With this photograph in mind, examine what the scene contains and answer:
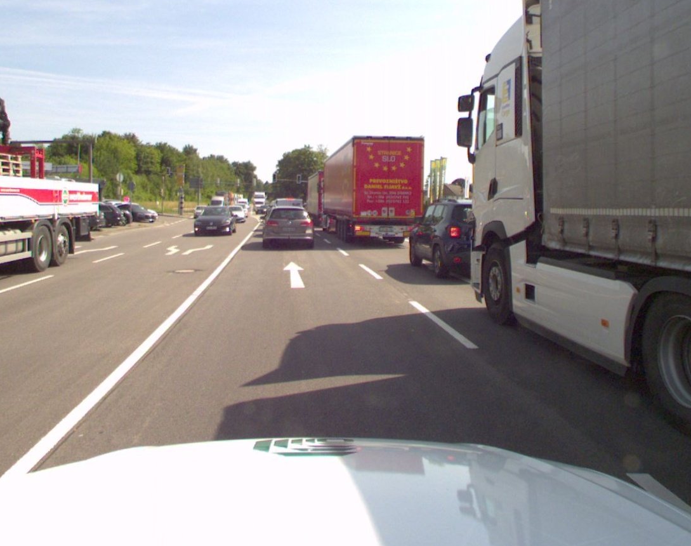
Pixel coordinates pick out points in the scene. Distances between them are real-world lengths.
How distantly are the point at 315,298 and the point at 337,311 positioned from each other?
3.73 feet

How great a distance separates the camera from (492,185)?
7998 millimetres

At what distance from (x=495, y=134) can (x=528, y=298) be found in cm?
224

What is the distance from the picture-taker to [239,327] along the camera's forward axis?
7611 mm

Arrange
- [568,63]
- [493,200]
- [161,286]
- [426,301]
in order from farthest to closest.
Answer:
[161,286] → [426,301] → [493,200] → [568,63]

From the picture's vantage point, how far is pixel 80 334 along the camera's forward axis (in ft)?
23.7

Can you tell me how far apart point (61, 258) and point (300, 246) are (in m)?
8.63

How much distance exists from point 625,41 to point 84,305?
26.4 ft

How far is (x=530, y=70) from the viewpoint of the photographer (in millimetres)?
6941

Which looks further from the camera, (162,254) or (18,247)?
(162,254)

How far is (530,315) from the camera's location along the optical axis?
22.6 feet

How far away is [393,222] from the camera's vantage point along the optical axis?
24.7 meters

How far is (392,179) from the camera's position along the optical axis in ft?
72.7

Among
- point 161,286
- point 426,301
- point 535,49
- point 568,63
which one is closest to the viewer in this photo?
point 568,63

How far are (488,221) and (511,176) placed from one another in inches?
42.5

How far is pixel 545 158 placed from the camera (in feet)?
20.7

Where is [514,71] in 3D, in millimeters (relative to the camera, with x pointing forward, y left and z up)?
(7228, -1962, 2355)

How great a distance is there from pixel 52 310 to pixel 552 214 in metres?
6.89

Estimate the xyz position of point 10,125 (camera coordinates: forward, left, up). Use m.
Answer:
(14.95, 8.70, 3.75)

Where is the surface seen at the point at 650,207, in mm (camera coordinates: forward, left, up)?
(4587, -2166, 478)

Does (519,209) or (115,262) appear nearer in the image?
(519,209)

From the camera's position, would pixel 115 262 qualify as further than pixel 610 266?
Yes

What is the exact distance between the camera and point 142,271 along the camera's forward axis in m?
13.8
